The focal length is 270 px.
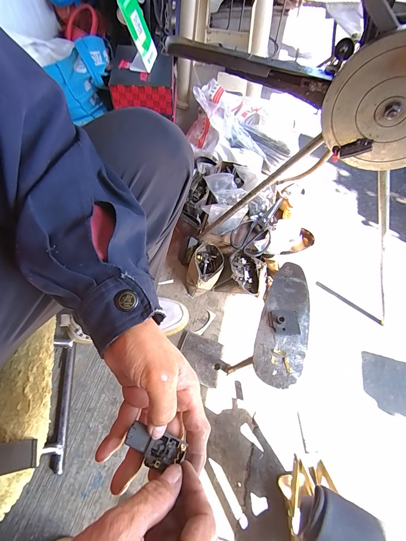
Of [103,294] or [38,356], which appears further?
[38,356]

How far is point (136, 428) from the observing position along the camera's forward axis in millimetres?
244

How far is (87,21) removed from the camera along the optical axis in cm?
78.1

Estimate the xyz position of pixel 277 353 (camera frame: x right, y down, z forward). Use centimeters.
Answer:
(7.7, 8.6, 28.3)

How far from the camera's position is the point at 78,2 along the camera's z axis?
2.500ft

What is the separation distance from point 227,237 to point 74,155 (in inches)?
17.68

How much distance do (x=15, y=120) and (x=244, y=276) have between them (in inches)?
20.53

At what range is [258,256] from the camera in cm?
64.5

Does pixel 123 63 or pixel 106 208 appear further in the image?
pixel 123 63

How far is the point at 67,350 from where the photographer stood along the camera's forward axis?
1.899 feet

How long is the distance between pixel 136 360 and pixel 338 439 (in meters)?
0.52

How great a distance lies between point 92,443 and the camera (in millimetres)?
529

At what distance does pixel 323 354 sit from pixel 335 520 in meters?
0.34

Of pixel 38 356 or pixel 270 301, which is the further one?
pixel 38 356

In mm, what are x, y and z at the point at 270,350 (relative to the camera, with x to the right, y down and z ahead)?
(70, 83, 284)

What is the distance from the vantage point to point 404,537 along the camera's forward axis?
18.60 inches

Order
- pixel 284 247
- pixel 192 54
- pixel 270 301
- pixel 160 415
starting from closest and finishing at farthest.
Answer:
pixel 160 415 → pixel 270 301 → pixel 192 54 → pixel 284 247

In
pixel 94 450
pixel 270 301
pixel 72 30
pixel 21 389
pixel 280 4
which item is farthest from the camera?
pixel 280 4

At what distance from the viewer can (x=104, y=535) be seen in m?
0.17

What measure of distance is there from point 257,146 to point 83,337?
2.229 ft

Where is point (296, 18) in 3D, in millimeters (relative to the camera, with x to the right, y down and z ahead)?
(453, -1223, 1332)

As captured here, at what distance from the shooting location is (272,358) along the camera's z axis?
0.923 ft

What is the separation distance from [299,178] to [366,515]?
688 mm
